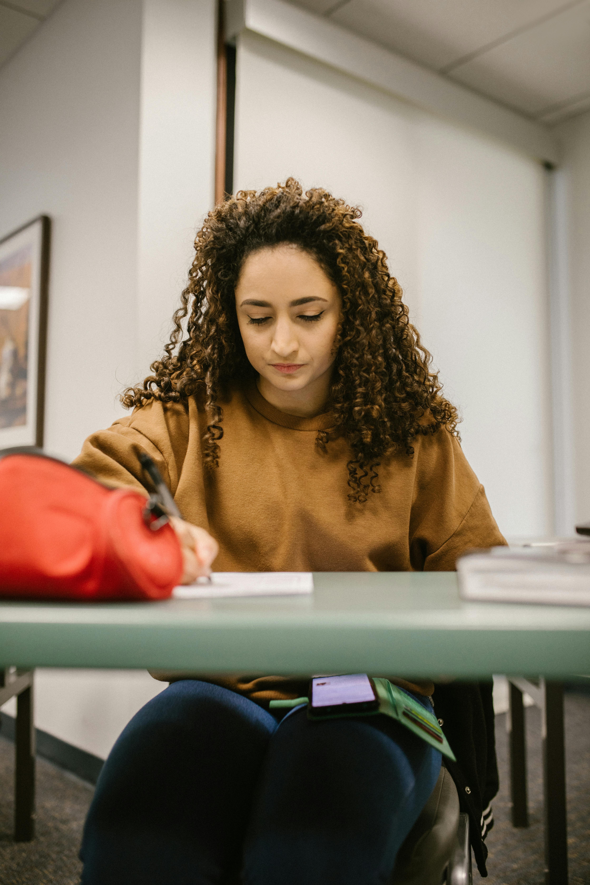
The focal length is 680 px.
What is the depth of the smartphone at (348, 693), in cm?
78.1
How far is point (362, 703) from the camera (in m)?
0.77
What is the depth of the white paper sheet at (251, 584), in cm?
63.4
